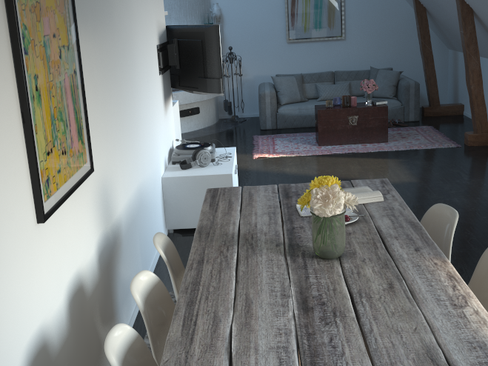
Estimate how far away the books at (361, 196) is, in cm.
374.1
